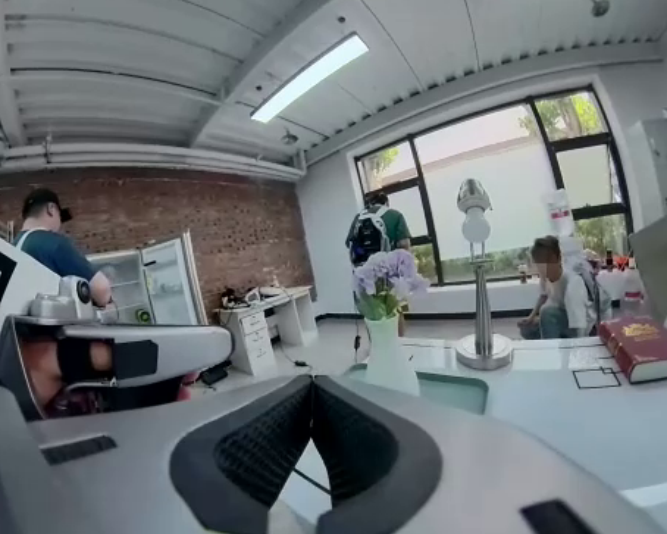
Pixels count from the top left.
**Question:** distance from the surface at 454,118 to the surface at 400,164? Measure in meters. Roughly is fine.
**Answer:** 1.0 m

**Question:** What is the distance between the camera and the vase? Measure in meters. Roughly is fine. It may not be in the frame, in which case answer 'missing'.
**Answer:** 0.4 m

